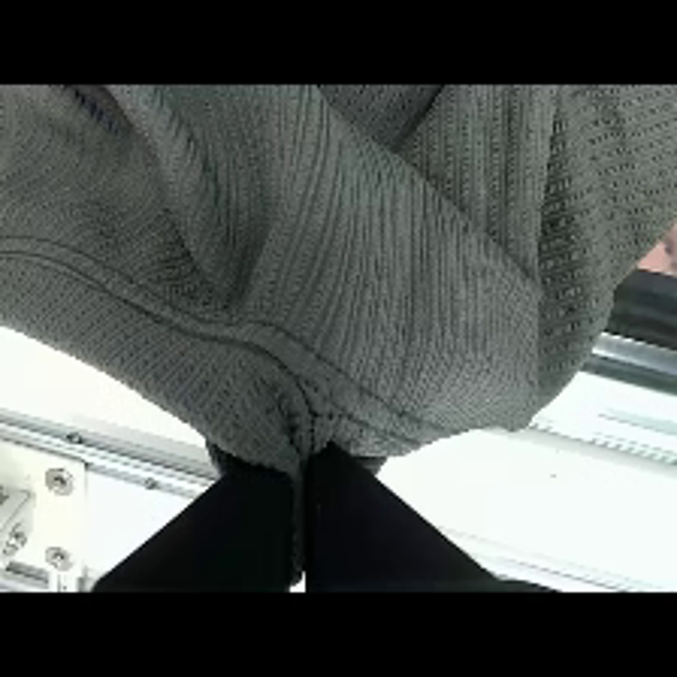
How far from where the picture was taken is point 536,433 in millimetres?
379

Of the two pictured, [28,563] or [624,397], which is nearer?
[624,397]

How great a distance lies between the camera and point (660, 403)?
1.163 feet

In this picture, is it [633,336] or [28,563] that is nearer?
[633,336]

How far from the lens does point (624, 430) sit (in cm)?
36.6

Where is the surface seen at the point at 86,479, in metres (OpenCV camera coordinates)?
(-0.138, 0.069, 0.459)

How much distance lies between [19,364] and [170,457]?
109 mm

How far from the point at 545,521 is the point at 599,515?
0.03 meters

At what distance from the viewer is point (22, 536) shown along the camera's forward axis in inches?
18.55

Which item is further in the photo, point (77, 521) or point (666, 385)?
point (77, 521)

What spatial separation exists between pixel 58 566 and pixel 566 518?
1.141 ft

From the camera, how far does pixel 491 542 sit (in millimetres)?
416

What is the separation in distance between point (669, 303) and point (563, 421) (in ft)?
0.26

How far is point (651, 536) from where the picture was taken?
39.2 cm

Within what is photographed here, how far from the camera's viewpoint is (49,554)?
49.8 centimetres

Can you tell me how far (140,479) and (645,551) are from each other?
12.09 inches

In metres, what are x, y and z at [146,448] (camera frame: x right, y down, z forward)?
(-0.093, 0.047, 0.439)

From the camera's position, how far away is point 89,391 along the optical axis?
426 mm

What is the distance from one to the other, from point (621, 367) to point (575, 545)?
0.384 feet

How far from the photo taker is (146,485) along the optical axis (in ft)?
1.49

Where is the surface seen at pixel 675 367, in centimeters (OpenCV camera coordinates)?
(18.9, -0.4, 34.4)
